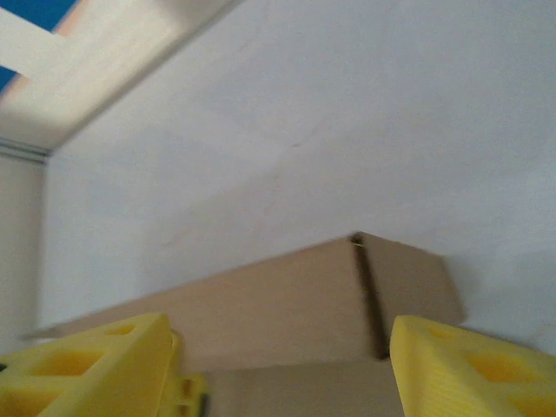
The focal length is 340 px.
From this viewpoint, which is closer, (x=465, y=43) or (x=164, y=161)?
(x=465, y=43)

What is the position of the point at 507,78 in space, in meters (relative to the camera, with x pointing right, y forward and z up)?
(0.176, 0.257, 0.099)

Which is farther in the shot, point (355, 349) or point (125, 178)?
point (125, 178)

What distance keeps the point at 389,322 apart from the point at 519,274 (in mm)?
158

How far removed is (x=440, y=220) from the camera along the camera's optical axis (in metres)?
0.271

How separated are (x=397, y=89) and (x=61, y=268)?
675mm

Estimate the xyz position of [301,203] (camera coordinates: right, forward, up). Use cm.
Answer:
(2.5, 35.2, 0.5)

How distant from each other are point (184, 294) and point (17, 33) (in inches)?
21.14

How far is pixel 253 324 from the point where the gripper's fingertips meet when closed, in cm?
7.6

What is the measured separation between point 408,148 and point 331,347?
0.211 metres

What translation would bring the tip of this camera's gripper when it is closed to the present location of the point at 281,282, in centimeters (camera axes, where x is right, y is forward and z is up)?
(0.1, 6.6, -0.1)

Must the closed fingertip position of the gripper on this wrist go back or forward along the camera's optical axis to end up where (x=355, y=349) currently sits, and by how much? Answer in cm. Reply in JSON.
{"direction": "forward", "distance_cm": 3.7}

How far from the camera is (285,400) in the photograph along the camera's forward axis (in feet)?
1.078

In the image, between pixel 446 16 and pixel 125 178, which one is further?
pixel 125 178

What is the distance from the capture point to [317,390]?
0.311 meters

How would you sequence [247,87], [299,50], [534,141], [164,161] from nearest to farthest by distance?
1. [534,141]
2. [299,50]
3. [247,87]
4. [164,161]

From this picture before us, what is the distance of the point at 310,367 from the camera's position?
318mm

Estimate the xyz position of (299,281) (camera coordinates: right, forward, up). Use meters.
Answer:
(0.010, 0.154, -0.033)

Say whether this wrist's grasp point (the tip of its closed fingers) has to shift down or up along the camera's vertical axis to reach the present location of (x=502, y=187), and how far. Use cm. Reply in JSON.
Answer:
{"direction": "up", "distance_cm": 4.9}

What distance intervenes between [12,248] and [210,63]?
2.010 ft

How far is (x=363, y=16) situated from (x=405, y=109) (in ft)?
0.376

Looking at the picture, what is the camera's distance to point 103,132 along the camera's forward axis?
0.636 metres

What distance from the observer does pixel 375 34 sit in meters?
0.328

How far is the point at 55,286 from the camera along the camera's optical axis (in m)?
0.665

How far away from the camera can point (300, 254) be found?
157 mm

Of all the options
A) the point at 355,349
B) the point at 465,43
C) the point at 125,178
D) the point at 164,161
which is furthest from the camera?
the point at 125,178

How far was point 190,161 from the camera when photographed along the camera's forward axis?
1.536 feet
